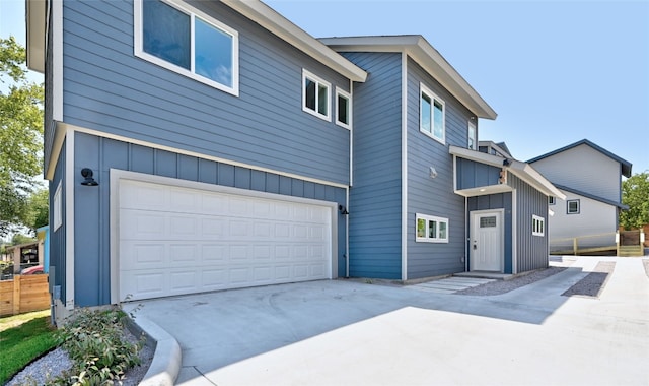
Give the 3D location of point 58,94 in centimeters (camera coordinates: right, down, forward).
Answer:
(-368, -135, 475)

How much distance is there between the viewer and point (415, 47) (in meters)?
8.57

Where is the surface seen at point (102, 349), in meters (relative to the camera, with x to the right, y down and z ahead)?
(-1.83, 1.30, 2.84)

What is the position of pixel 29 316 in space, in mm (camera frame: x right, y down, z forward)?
(-7999, 3346, 9312)

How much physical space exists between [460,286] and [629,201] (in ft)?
106

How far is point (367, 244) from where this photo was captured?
9117 millimetres

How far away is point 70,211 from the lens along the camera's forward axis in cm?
483

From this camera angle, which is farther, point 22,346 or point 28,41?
point 28,41

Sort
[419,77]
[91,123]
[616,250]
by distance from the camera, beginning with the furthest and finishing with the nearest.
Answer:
[616,250]
[419,77]
[91,123]

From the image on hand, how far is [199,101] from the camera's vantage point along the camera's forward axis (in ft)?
20.8

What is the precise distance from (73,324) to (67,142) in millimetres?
2765

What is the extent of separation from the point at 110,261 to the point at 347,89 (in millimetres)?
7203

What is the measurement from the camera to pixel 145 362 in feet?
10.3

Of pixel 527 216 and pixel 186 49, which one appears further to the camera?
pixel 527 216

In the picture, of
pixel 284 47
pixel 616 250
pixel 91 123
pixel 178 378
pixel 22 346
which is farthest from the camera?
pixel 616 250

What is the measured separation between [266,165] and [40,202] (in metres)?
23.9

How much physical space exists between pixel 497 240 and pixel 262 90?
8170 mm

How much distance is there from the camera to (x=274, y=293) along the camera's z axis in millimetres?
6645

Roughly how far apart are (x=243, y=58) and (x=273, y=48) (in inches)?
36.5

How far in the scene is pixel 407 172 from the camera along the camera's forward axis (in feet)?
28.3

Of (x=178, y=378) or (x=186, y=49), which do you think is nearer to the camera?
(x=178, y=378)

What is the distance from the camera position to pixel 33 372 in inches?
127

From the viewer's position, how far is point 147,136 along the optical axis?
566cm
